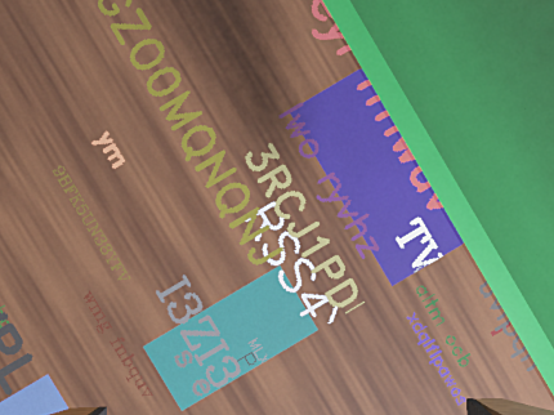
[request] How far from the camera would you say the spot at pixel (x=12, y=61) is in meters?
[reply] 0.245
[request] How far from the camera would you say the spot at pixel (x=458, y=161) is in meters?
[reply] 0.944
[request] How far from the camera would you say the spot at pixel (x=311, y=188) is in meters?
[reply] 0.241
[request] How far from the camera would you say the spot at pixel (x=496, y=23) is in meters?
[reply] 0.615
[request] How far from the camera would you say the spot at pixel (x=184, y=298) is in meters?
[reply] 0.239
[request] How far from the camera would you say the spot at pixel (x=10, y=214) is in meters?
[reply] 0.242
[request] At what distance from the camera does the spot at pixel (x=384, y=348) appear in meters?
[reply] 0.237
